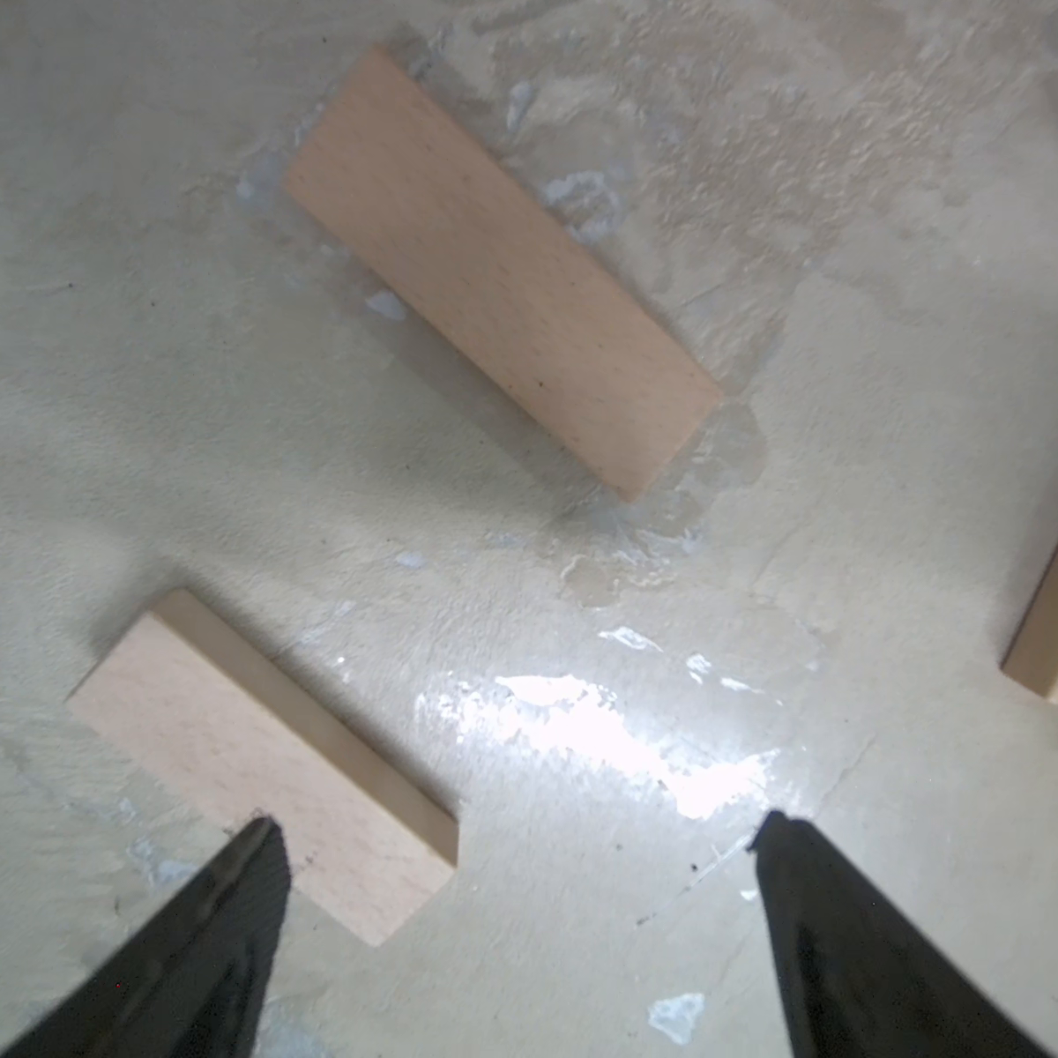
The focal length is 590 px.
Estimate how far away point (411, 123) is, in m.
0.108
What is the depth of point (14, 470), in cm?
12.9
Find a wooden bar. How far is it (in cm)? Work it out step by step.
Location: (397, 178)
Edge pixels: (444, 335), (555, 220)
Apparent size = √((555 - 444)² + (335 - 220)²) = 160 px
True size ≈ 2.9 cm
Distance from the camera = focal length · true size / apparent size = 590 · 2.9 / 160 = 10.7 cm
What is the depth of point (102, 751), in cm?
14.4
